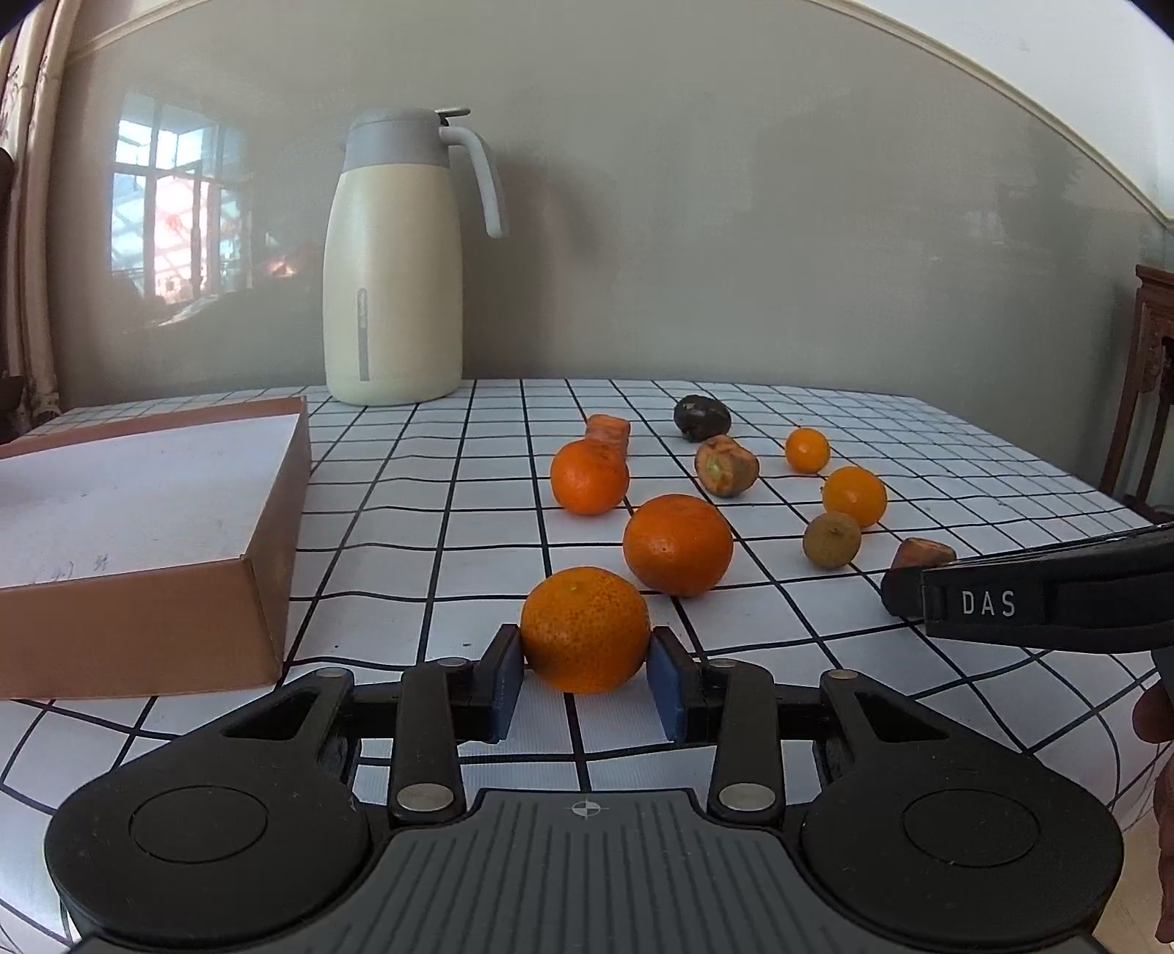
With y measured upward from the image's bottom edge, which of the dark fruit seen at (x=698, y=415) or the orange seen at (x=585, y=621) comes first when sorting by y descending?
the dark fruit

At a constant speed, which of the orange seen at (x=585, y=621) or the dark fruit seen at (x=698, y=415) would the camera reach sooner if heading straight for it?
the orange

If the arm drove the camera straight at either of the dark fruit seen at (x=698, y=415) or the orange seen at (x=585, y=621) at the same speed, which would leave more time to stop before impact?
the dark fruit

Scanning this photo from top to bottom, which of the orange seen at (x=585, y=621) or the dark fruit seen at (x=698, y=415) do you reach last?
the orange

